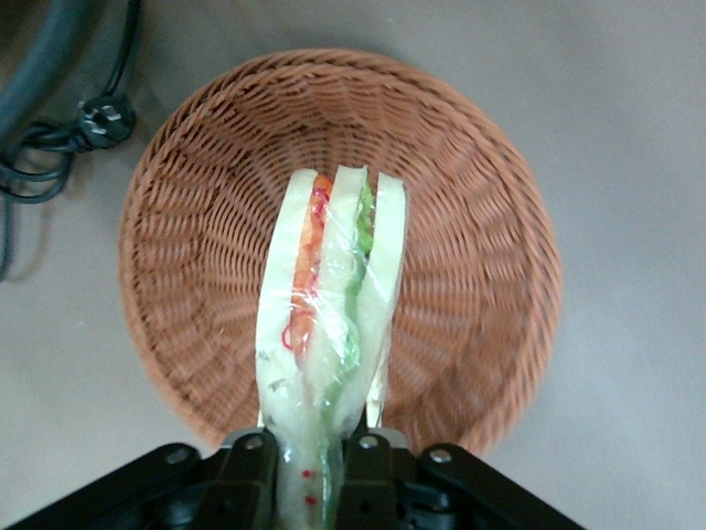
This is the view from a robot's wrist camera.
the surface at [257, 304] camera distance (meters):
0.331
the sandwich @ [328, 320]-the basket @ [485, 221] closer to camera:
sandwich
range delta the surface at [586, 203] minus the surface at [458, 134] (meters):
0.037
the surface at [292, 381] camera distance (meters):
0.125
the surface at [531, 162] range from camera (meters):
0.281
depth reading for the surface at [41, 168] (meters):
0.360
